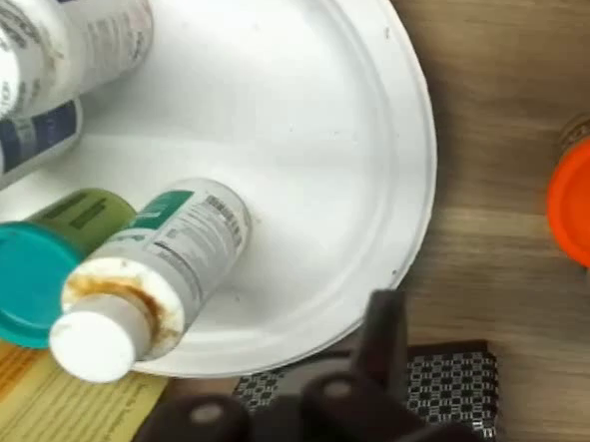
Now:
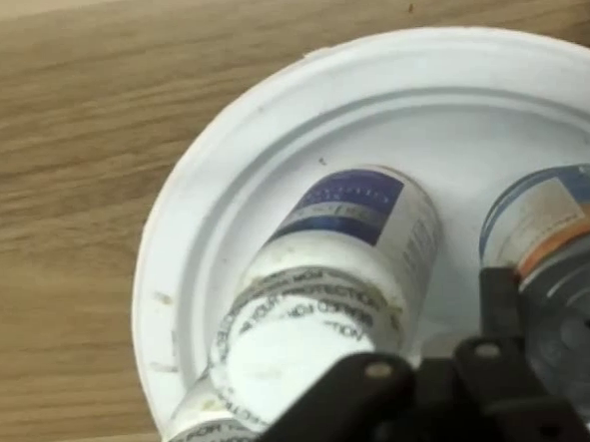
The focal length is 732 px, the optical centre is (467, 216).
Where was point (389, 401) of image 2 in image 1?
on the gripper
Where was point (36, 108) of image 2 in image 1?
out of view
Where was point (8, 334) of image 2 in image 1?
out of view
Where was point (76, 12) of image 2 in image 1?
out of view
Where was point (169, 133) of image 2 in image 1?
out of view
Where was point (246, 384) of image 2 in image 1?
out of view
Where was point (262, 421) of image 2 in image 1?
out of view
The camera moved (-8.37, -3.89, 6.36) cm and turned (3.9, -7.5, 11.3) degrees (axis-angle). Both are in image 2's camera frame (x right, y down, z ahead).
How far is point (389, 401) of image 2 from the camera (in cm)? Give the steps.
In image 1: it moves with the camera, so can't triangulate
Depth by eye ~ 11.1 cm
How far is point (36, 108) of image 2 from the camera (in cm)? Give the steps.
In image 1: out of view, so can't triangulate
Depth by eye ~ 23.3 cm
